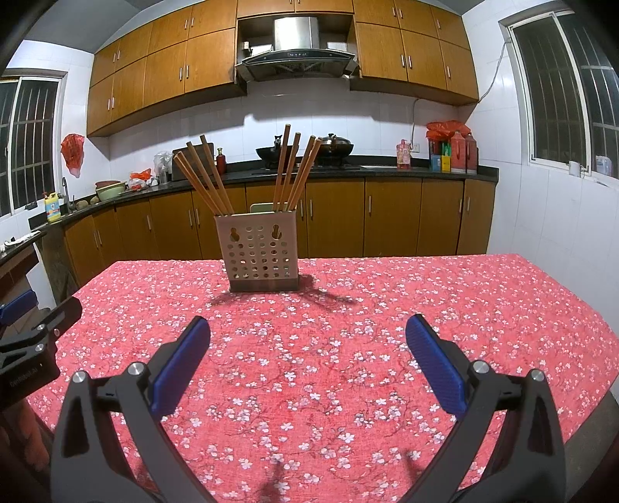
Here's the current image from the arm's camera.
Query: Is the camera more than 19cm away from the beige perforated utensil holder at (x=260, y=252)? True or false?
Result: True.
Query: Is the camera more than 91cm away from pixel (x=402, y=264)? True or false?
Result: False.
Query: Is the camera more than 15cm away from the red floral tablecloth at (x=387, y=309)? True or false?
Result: True.
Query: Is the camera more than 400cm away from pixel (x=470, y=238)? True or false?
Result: False.
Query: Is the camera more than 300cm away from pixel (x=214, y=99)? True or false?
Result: False.
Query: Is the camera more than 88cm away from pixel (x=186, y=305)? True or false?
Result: False.
